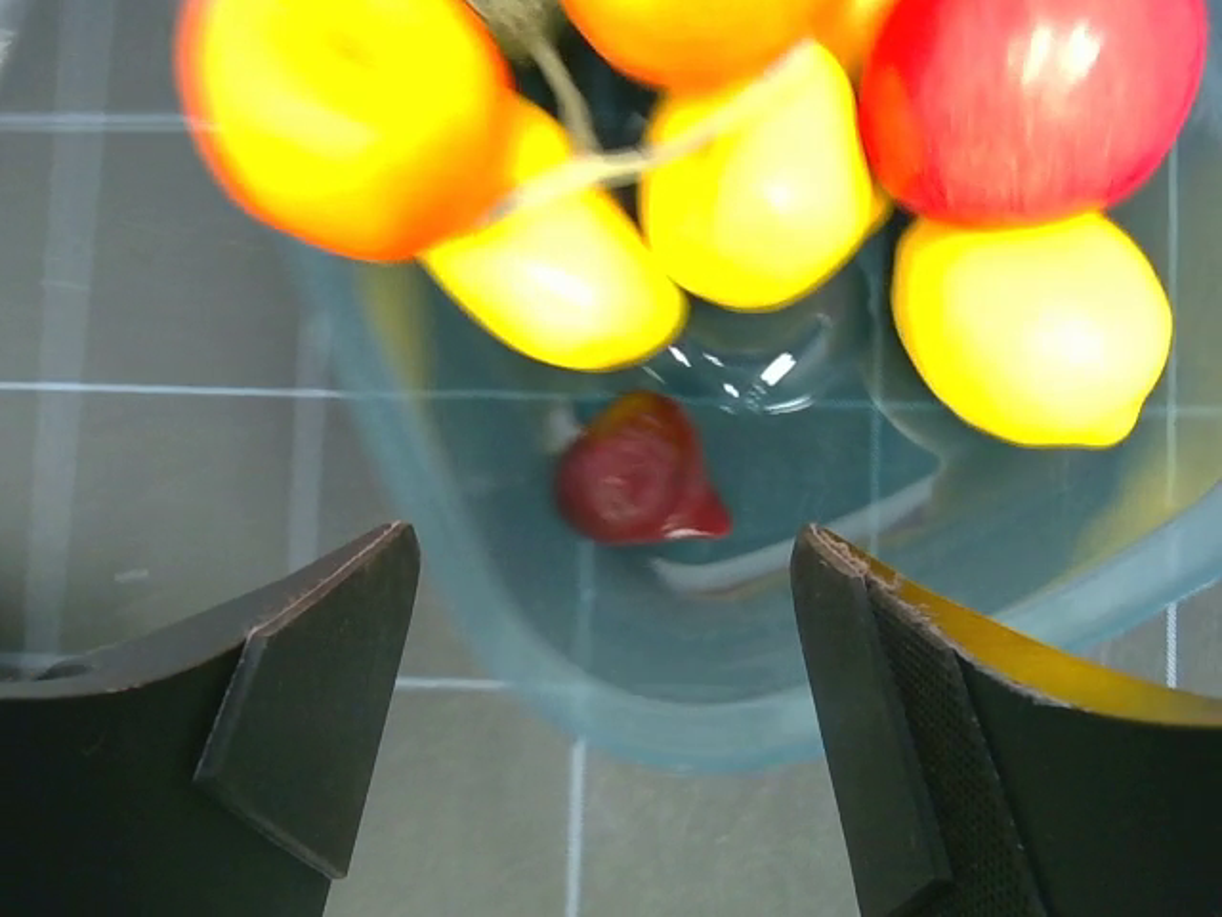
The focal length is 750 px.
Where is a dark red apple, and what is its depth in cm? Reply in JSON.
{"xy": [631, 478], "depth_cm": 22.6}
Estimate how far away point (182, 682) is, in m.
0.071
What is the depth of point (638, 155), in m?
0.214
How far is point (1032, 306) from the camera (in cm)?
20.6
